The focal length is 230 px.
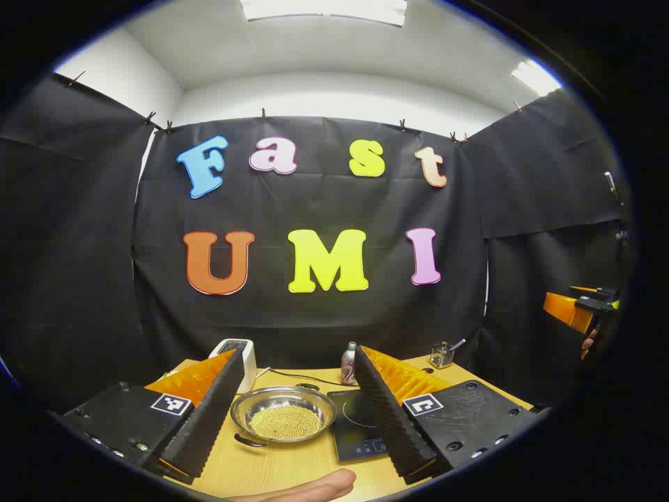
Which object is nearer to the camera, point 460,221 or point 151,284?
point 151,284

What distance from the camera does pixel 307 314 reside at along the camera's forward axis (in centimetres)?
86.6

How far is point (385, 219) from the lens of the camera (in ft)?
3.203

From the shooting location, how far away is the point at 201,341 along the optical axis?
2.413 feet

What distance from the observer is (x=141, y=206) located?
2.301 feet

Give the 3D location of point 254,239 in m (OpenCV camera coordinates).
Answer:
(-0.320, -0.054, 0.854)

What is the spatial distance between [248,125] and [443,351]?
4.516 ft

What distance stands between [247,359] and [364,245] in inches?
26.55

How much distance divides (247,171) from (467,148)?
1.251 m

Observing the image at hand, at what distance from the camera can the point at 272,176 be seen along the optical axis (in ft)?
2.937

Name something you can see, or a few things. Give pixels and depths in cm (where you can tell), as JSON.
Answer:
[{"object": "table", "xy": [279, 466]}, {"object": "induction cooktop", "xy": [357, 425]}, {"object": "pot", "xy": [283, 415], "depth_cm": 40.9}]

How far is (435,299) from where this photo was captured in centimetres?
90.8

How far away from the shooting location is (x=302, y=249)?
2.922 ft

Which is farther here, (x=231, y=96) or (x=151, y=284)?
(x=231, y=96)

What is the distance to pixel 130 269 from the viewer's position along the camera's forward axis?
63.1 cm

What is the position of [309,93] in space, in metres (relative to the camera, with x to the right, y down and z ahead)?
(-0.112, -1.109, 1.045)

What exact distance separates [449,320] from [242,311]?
906 mm

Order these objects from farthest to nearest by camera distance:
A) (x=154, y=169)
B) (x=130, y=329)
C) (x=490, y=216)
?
(x=490, y=216) > (x=154, y=169) > (x=130, y=329)
